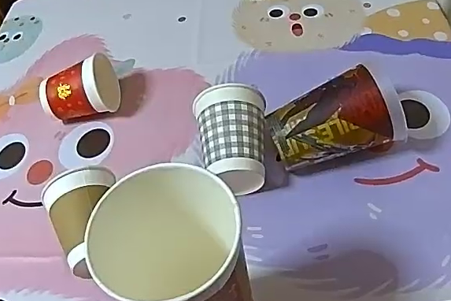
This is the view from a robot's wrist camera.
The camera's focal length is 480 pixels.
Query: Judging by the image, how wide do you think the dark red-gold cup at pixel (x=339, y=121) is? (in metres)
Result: 0.069
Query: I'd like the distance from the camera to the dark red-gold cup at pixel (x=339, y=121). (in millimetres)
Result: 423
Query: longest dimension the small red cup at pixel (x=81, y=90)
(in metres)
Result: 0.094
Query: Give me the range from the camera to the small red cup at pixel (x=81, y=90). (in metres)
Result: 0.530
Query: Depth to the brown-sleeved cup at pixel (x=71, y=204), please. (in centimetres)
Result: 42.7
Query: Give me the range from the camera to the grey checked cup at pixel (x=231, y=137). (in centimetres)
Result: 43.9
